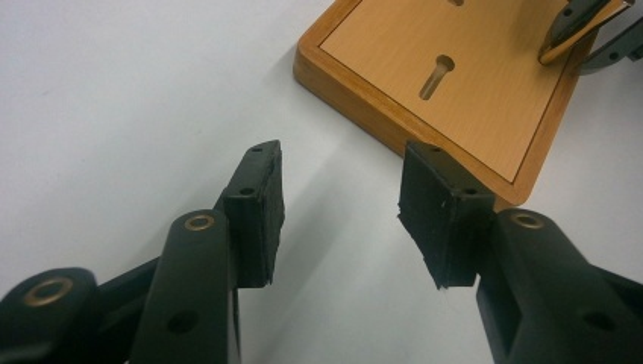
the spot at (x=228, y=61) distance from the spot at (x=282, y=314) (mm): 118
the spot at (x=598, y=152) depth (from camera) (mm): 189
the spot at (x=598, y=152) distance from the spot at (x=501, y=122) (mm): 79
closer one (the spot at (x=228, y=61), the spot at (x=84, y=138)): spot at (x=84, y=138)
